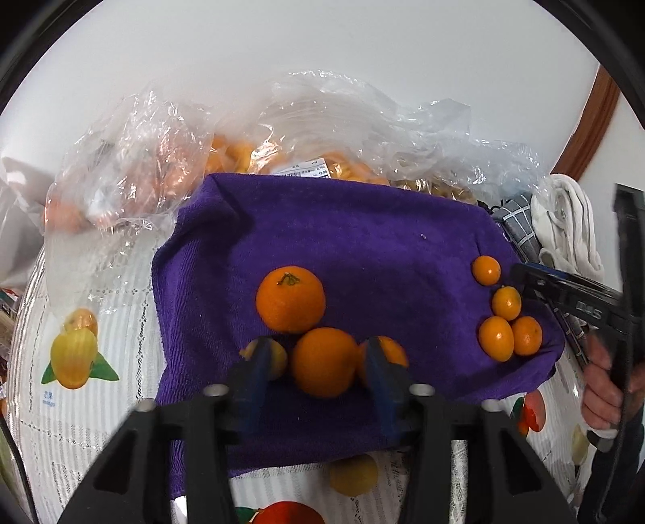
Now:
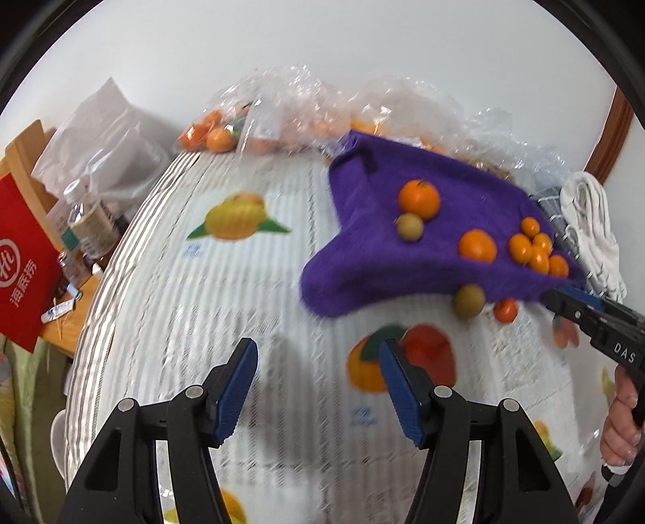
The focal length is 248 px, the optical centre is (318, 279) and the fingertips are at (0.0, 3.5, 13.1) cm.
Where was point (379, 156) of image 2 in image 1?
[253, 206]
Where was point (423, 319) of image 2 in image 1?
[281, 497]
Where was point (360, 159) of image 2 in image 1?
[197, 242]
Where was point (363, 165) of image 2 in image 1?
[200, 250]
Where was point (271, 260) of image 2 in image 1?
[104, 419]
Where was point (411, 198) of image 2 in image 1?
[270, 305]
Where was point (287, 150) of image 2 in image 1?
[133, 225]
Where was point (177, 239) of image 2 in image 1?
[36, 381]
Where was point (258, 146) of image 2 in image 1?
[104, 225]
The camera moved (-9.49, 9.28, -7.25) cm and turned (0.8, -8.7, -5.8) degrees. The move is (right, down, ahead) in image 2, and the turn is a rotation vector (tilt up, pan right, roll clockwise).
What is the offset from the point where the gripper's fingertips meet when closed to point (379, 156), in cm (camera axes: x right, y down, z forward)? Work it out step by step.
In image 1: (253, 206)
Lens distortion: too large to triangulate
Estimated depth ≈ 28.4 cm
Right of the camera ≈ 7.7 cm
Down from the camera ≈ -15.8 cm
Offset = (right, down, depth) - fingertips = (7.7, -15.8, 28.4) - (0.0, 3.5, 13.1) = (7.7, -19.3, 15.3) cm
If I closed now, would that point be between the fingertips? no
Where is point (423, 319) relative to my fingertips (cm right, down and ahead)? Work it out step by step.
In image 1: (281, 497)
Lens distortion: too large to triangulate
Estimated depth ≈ 17.1 cm
Right of the camera ≈ 7.8 cm
Down from the camera ≈ 3.0 cm
Offset = (right, down, depth) - fingertips = (7.8, 3.0, 17.1) - (0.0, 3.5, 13.1) = (7.8, -0.5, 4.0) cm
If I closed now, would that point be between the fingertips? no
